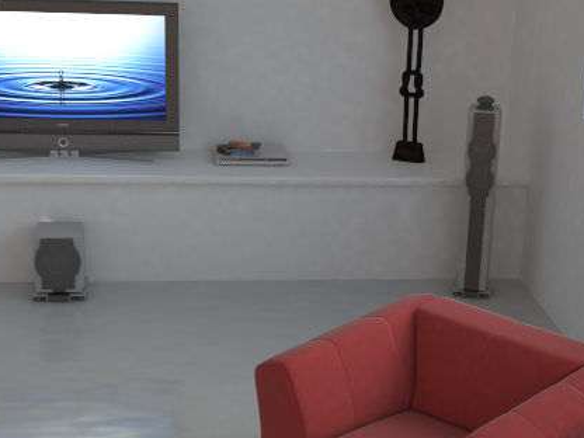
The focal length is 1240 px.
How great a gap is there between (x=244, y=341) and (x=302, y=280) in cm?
105

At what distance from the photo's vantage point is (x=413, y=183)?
290 inches

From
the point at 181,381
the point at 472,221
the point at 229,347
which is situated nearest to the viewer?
the point at 181,381

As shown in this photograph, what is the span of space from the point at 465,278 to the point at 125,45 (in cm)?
240

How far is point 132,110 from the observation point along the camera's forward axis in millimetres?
7517

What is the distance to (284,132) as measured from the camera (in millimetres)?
7880

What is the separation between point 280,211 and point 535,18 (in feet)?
6.19

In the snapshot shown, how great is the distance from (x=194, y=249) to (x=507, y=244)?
6.25 ft

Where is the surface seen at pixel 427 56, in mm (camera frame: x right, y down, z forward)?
(850, -1011, 7823)

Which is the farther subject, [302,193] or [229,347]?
[302,193]

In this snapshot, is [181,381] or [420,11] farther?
[420,11]

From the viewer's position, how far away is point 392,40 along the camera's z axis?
7776 millimetres

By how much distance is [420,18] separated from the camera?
296 inches

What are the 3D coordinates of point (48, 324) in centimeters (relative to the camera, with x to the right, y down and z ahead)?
(-129, 57, 674)

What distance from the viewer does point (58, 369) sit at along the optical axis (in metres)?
6.16

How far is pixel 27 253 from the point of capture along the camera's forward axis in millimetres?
7337

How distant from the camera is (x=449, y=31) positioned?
25.6 ft

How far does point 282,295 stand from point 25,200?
156 centimetres

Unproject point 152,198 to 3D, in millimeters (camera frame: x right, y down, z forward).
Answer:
(-803, -113, 7310)

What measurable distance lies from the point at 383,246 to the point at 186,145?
1.40 m

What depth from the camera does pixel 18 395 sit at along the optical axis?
5.87 metres

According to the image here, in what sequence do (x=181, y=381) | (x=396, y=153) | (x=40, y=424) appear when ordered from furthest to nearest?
(x=396, y=153) > (x=181, y=381) > (x=40, y=424)

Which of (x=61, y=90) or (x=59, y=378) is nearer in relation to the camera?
(x=59, y=378)
